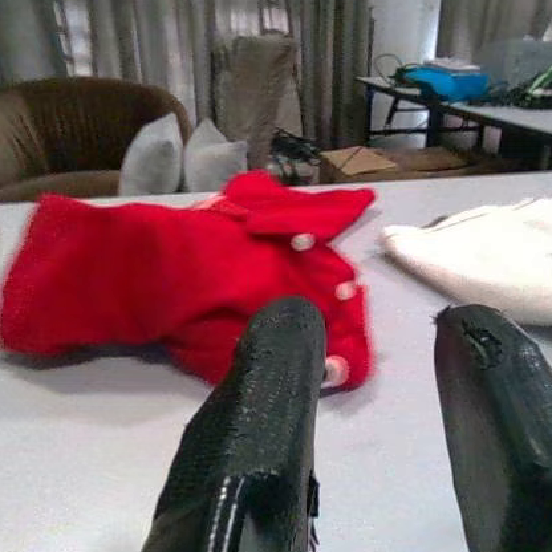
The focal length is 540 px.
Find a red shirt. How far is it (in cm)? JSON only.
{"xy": [174, 279], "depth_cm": 30.8}
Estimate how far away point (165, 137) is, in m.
1.289
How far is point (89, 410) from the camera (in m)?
0.300
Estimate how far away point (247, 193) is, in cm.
55.8
